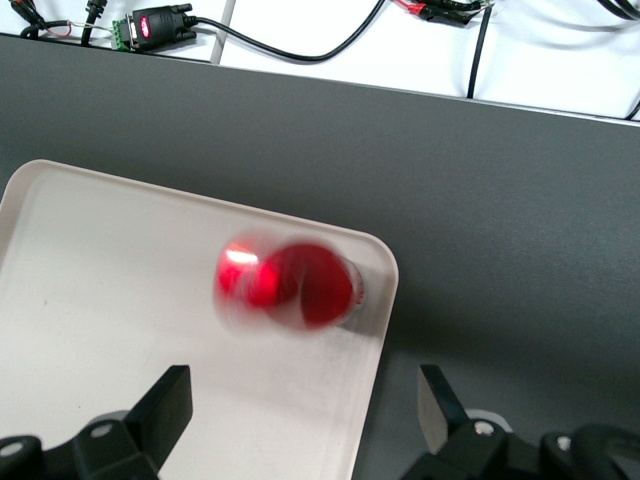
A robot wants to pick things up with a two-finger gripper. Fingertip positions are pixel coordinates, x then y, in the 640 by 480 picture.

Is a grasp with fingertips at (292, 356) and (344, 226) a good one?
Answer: Yes

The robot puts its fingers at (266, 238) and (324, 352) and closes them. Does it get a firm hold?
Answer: Yes

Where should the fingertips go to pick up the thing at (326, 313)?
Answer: [[298, 350], [301, 226]]

